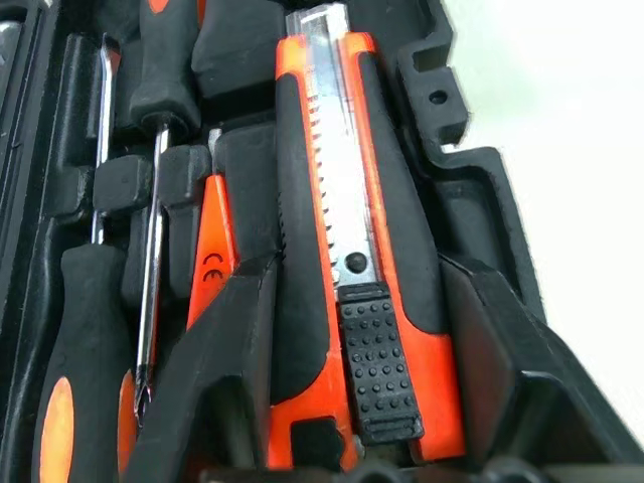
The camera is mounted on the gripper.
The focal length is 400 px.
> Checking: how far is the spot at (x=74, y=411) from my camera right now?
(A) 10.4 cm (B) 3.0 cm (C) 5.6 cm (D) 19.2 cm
(A)
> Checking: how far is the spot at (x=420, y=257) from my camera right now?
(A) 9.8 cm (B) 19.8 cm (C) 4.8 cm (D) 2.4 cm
(A)
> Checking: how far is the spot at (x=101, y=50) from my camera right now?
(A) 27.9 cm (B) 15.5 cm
(B)
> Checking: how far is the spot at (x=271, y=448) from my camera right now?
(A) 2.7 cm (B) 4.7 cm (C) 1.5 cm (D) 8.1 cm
(D)
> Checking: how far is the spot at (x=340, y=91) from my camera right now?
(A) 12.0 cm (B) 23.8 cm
(A)
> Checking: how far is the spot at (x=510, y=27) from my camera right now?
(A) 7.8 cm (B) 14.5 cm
(B)
